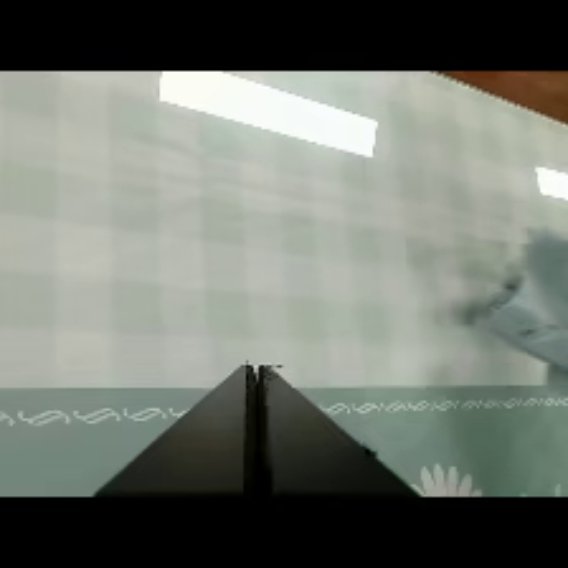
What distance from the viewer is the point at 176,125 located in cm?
49.9

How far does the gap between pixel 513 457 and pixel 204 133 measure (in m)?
0.437

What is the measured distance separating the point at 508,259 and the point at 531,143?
7.52 inches

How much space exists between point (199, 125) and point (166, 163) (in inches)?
2.05

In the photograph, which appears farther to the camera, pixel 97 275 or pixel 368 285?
pixel 368 285

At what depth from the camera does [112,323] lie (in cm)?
42.8

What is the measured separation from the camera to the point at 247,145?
533 mm

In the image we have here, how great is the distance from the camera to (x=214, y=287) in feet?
1.572

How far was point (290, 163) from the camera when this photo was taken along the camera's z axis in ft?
1.818

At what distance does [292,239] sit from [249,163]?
7.6 centimetres

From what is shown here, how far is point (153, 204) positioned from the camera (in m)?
0.469

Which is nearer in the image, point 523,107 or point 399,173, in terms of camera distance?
point 399,173

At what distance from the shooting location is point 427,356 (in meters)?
0.586

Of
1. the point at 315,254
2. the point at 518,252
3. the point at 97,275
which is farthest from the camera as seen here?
the point at 518,252

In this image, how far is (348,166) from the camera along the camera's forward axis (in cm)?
59.4

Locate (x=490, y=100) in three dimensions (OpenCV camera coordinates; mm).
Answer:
(281, -241, 758)

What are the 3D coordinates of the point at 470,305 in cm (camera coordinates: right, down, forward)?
(21.5, 1.2, 63.8)

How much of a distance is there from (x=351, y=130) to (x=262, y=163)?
12.4 cm

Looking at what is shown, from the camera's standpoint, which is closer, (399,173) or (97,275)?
(97,275)

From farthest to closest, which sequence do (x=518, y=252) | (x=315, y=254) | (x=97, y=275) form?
(x=518, y=252)
(x=315, y=254)
(x=97, y=275)

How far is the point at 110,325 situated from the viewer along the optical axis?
426mm

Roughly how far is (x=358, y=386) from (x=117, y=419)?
0.712 ft

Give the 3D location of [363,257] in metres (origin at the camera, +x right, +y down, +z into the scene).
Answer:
(0.093, -0.034, 0.573)
